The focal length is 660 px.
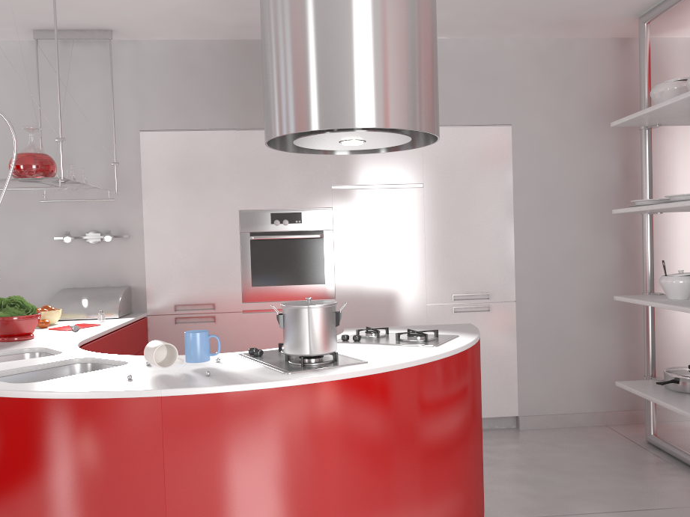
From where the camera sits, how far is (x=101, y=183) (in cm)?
421

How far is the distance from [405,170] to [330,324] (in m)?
2.35

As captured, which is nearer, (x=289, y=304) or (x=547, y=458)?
(x=289, y=304)

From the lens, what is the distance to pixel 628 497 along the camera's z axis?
3189mm

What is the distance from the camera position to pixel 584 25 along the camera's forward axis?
4.13 meters

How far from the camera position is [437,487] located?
2305mm

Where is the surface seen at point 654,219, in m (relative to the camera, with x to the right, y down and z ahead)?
(2.09, -0.26, 4.44)

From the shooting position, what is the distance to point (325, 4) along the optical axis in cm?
215

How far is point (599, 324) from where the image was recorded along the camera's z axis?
14.5ft

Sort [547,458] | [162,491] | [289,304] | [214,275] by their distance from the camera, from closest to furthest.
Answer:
[162,491]
[289,304]
[547,458]
[214,275]

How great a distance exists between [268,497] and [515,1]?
300cm

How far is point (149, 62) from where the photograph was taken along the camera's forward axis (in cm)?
422

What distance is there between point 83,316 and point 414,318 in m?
2.03

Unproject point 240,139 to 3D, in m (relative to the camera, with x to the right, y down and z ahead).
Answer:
(-0.66, -0.76, 4.27)

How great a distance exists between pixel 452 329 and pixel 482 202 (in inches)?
64.1

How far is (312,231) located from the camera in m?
4.30

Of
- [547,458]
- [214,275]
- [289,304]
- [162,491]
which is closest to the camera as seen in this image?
[162,491]

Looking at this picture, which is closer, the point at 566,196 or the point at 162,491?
the point at 162,491

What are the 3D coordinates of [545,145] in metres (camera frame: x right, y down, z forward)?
(1.33, -0.75, 4.39)

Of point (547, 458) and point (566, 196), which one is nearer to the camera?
point (547, 458)

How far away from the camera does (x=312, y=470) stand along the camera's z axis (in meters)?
2.00

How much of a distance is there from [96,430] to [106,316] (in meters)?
2.15

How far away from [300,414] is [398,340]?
0.75 metres
